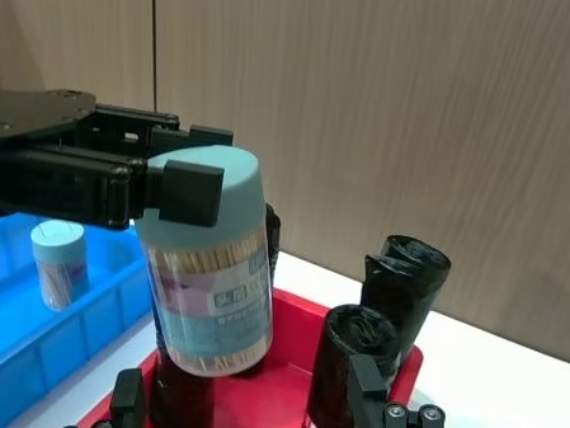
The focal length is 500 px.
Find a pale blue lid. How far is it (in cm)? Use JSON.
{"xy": [57, 241], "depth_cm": 46.5}
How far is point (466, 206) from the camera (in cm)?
49.0
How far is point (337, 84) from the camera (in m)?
0.515
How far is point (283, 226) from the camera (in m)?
0.620
